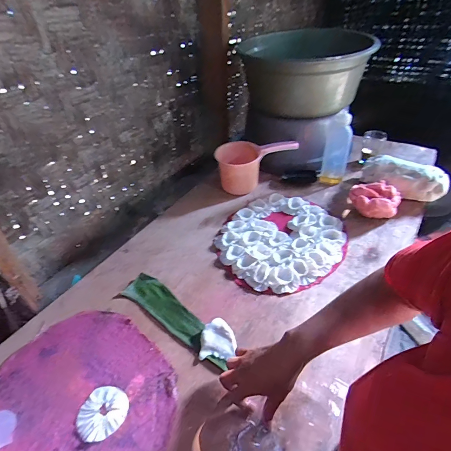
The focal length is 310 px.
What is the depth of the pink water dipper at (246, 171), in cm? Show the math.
Edge pixels: (215, 149), (297, 148)
Real size ≈ 25.9 cm
Apparent size = √((297 - 215)² + (149 - 148)²) = 82 px
Depth = focal length × real size / apparent size = 310 × 25.9 / 82 = 97.9 cm
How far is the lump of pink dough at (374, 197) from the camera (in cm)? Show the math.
Edge pixels: (347, 198), (401, 198)
Real size ≈ 14.5 cm
Apparent size = 401 - 347 = 54 px
Depth = focal length × real size / apparent size = 310 × 14.5 / 54 = 83.2 cm
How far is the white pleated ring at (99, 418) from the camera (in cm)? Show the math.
Edge pixels: (102, 386), (102, 441)
Real size ≈ 9.0 cm
Apparent size = 441 - 386 = 55 px
Depth = focal length × real size / apparent size = 310 × 9.0 / 55 = 50.7 cm
